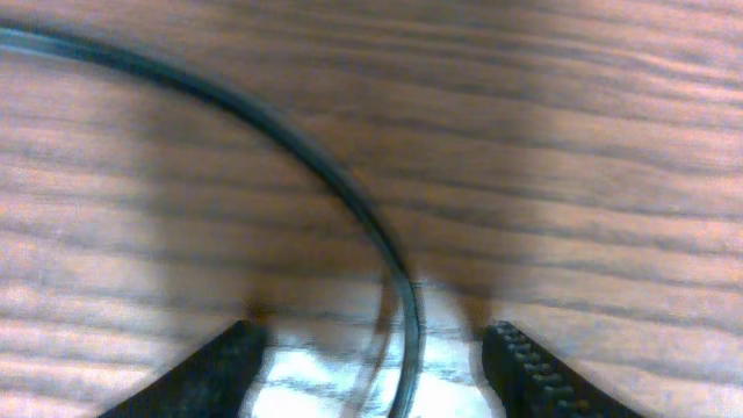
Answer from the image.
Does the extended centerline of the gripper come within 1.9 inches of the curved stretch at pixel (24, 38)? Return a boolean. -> false
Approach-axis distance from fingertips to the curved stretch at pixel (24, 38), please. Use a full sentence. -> Along the tool axis, the curved stretch at pixel (24, 38) sits beyond the tool tip by 0.02 meters.
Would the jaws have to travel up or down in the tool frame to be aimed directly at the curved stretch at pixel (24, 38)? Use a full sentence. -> To aim directly at the curved stretch at pixel (24, 38), the end effector must shift, in its own frame, up.
